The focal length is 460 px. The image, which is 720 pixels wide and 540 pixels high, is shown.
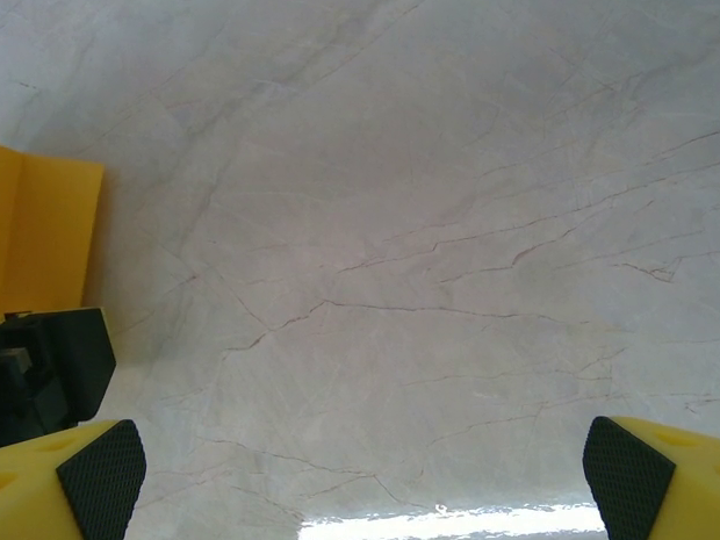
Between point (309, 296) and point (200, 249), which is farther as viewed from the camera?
point (200, 249)

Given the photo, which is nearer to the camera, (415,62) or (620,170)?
(620,170)

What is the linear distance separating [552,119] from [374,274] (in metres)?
0.103

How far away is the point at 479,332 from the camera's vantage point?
0.659ft

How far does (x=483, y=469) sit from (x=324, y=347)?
91 mm

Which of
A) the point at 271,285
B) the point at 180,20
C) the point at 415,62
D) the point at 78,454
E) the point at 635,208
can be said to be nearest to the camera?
the point at 78,454

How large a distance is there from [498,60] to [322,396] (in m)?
0.176

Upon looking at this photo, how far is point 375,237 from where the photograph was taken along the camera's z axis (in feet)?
0.717

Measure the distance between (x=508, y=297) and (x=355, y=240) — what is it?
7.5 centimetres

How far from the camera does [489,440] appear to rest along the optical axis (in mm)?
198

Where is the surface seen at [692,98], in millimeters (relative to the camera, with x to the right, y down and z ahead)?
(127, -66, 174)

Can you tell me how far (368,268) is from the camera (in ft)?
0.720

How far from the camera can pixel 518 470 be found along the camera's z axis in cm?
19.4

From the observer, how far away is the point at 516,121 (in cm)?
19.7

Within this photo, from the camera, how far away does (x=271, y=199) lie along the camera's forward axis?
24.0 centimetres

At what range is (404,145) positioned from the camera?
8.43 inches

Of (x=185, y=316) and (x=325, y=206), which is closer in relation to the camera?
(x=325, y=206)

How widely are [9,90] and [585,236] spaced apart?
38.2 centimetres

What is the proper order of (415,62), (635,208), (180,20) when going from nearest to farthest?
(635,208)
(415,62)
(180,20)

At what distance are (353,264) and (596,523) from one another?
149 mm

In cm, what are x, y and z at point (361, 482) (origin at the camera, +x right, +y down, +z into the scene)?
(0.1, 10.2, 21.9)

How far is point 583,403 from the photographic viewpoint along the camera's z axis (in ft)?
0.608

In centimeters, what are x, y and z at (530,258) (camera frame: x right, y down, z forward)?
(7.2, -0.5, 19.4)
